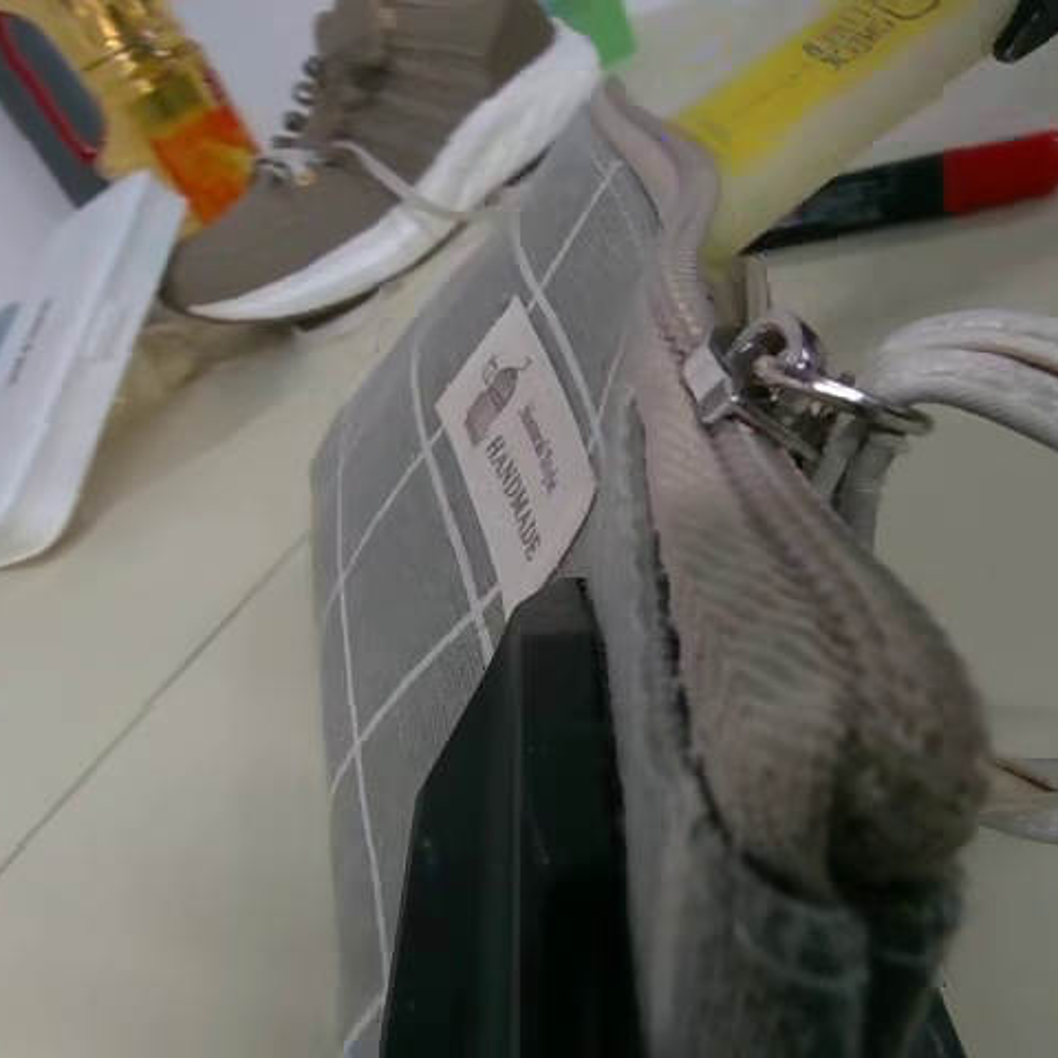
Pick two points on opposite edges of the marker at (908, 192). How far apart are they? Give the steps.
True span: about 1.8 cm
Edges: (902, 162), (915, 222)
Span in the image = sqrt((915 - 902)^2 + (222 - 162)^2) = 61 px
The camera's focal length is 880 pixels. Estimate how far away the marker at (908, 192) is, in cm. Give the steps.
Depth = focal length * true span / span in the image = 880 * 1.8 / 61 = 26.0 cm
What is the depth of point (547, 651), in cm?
7.0
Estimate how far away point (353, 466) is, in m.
0.183
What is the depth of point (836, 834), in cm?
5.6
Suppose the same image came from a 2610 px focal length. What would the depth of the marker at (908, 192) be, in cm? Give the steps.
Depth = focal length * true span / span in the image = 2610 * 1.8 / 61 = 77.0 cm
